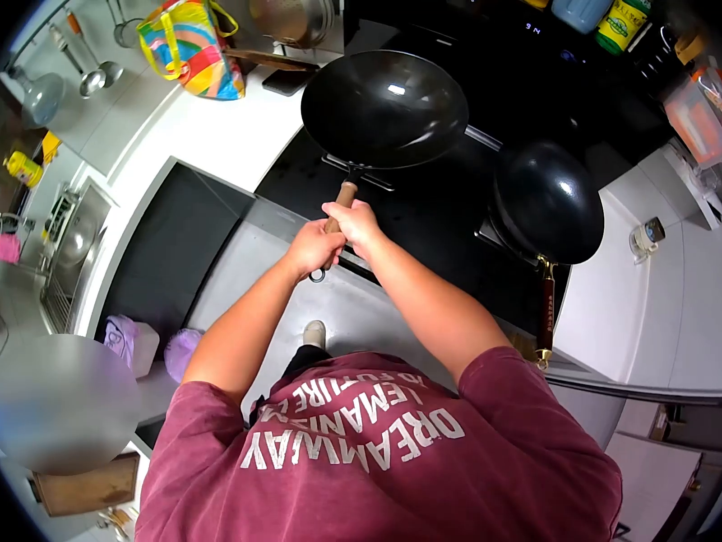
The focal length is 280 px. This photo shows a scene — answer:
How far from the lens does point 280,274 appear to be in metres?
0.38

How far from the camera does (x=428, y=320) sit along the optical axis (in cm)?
34.4

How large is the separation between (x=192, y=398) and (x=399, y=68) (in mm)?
682

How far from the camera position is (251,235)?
4.717ft

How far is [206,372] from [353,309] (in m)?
1.13

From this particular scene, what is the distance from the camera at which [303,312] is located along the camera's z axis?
140.8 cm

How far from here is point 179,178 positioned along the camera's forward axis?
45.71 inches

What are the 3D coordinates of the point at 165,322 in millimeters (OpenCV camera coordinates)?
(-987, 257, 1131)

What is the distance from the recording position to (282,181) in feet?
2.21

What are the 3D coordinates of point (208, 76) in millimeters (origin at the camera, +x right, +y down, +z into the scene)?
(-479, -590, 599)

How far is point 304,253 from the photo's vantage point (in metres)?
0.40

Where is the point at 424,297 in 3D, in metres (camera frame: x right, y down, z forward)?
(0.081, 0.034, 0.347)

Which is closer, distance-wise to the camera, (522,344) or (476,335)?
(476,335)

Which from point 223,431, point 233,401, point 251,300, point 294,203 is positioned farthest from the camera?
point 294,203

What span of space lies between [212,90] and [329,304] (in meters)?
1.11

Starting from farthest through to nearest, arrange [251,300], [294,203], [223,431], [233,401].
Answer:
[294,203] → [251,300] → [233,401] → [223,431]

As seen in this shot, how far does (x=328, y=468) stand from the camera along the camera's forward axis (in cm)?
17.3

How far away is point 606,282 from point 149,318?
194.9cm

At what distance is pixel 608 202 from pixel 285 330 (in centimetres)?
151.9

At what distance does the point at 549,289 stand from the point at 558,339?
0.28 meters

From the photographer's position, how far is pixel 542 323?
1.342ft

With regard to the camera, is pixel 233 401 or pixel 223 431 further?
pixel 233 401

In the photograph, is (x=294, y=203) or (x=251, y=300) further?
(x=294, y=203)
